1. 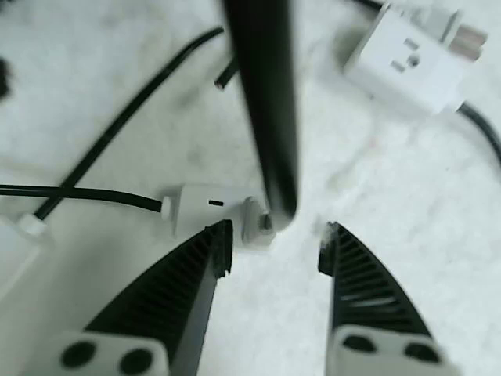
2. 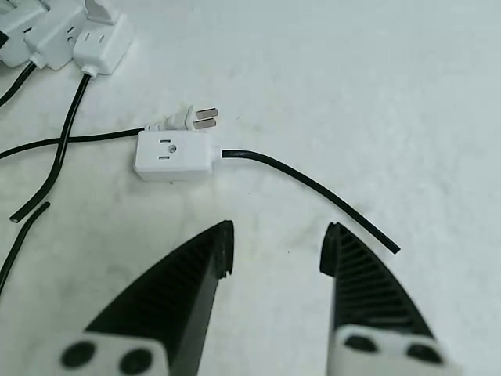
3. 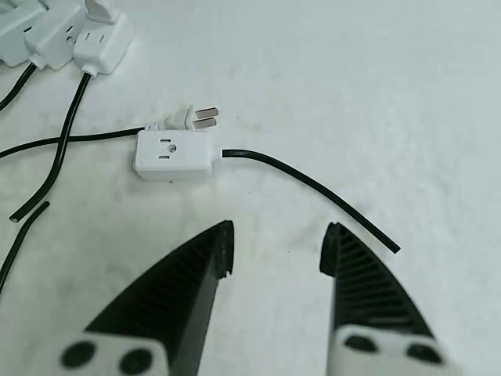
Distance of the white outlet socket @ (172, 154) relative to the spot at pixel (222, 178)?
roughly 3.6 cm
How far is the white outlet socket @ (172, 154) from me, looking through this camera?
roughly 22.1 cm
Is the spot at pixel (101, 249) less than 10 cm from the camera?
no
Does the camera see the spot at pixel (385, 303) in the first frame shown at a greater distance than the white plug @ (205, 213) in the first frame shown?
no
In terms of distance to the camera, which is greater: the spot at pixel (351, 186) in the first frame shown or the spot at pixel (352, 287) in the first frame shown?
the spot at pixel (351, 186) in the first frame shown
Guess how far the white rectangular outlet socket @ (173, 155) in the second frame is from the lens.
roughly 22.1 cm
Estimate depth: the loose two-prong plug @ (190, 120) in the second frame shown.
roughly 24.3 cm
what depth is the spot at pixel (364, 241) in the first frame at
roughly 17.4 cm
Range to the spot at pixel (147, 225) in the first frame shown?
roughly 17.0 cm
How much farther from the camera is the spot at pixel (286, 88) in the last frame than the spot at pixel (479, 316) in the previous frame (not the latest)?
6.1 cm
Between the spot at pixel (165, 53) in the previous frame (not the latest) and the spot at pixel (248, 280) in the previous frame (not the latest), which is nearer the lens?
the spot at pixel (248, 280) in the previous frame (not the latest)
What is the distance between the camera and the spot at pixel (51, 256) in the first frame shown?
roughly 16.7 cm
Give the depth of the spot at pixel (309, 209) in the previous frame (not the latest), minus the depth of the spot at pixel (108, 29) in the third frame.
-3.5 cm
